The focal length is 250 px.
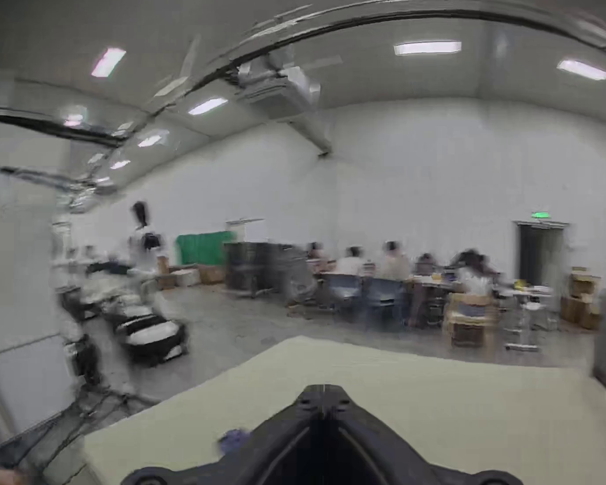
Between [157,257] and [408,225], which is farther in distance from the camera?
[408,225]

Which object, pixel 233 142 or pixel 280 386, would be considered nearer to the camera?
pixel 280 386

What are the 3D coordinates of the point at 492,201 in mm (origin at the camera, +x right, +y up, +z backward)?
(4346, 1136, -4705)

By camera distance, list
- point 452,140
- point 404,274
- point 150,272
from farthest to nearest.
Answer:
point 452,140 > point 404,274 > point 150,272

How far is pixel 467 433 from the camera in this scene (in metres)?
0.538

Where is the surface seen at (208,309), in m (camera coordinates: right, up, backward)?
(-1.783, -1.197, -4.390)

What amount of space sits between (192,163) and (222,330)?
844.5 centimetres

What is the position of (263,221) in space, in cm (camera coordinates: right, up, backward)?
(-123.1, 66.7, -771.6)

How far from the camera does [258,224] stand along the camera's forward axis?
7.806 metres

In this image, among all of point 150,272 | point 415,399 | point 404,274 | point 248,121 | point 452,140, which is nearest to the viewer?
point 415,399

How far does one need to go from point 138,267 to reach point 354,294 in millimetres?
2730

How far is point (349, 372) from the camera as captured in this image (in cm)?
109.6

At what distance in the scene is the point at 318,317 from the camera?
4051 millimetres

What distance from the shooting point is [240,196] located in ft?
27.043

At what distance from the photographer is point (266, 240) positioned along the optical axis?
7636mm

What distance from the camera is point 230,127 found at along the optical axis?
805.7 centimetres

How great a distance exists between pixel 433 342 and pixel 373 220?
385.9 centimetres

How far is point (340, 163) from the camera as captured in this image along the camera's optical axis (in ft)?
21.653

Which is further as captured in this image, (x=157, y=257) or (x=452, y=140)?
(x=452, y=140)

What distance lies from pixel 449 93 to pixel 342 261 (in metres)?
5.493

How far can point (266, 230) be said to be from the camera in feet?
25.045

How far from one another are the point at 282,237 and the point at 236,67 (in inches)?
191.06

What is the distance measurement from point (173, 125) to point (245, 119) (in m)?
2.391
